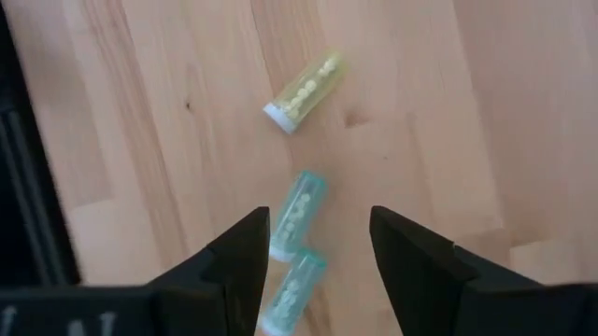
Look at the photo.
(1) To narrow the gripper's gap from the teal vial at (298, 215), is a move to the left or to the right needed? Answer in JSON.
Solution: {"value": "left"}
(2) To bring the teal vial at (298, 215) over to the yellow vial at (304, 91), does the robot need to move it down or up in the image? Answer in JSON.
Solution: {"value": "up"}
